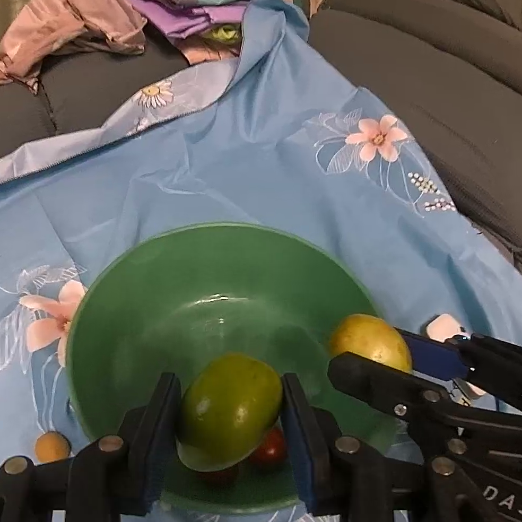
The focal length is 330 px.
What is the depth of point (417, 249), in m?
0.385
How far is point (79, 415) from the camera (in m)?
0.151
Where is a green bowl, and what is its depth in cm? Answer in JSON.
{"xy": [195, 295], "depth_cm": 27.5}
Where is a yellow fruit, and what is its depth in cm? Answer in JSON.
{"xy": [366, 335], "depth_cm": 13.5}
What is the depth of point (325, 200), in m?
0.438
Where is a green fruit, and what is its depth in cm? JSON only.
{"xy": [231, 405], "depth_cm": 9.6}
